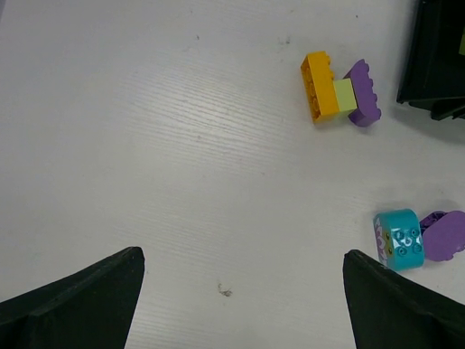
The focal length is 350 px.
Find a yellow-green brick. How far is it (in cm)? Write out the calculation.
Position in the image: (344, 89)
Edge pixels: (343, 79), (348, 114)
Size in the image = √((348 − 343)² + (114 − 79)²) = 35 px
Physical size ≈ 3.5 cm
Distance = focal length × physical size ÷ size in the image = 350 × 3.5 ÷ 35 = 35.0 cm
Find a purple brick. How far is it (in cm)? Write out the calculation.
Position in the image: (367, 114)
Edge pixels: (353, 67), (367, 126)
Size in the image = √((367 − 353)² + (126 − 67)²) = 61 px
Physical size ≈ 6.1 cm
Distance = focal length × physical size ÷ size in the image = 350 × 6.1 ÷ 61 = 35.0 cm
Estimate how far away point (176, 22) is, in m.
0.37
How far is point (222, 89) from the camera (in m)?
0.37
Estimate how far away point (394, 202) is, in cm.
38.7
